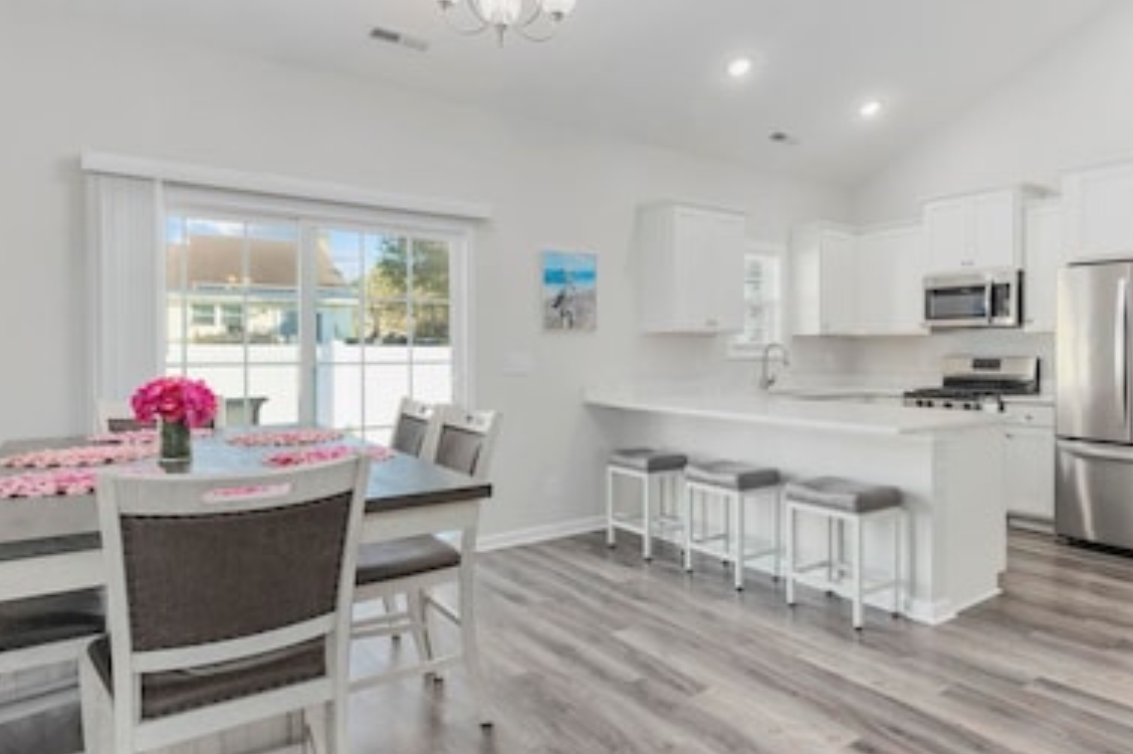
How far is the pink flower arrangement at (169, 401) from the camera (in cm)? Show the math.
Edges: (130, 397), (219, 406)
Physical size ~ 27.0 cm
Size in pixels = sqrt((219 - 130)**2 + (406 - 397)**2) = 89 px
Focal length ~ 790 px
Distance from the camera = focal length * physical size / size in pixels = 790 * 27.0 / 89 = 239.7 cm
